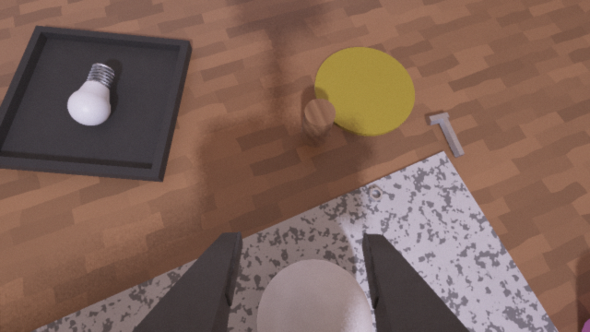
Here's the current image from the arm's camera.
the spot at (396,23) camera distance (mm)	312
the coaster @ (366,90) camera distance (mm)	279
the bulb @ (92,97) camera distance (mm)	234
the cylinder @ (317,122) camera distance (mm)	226
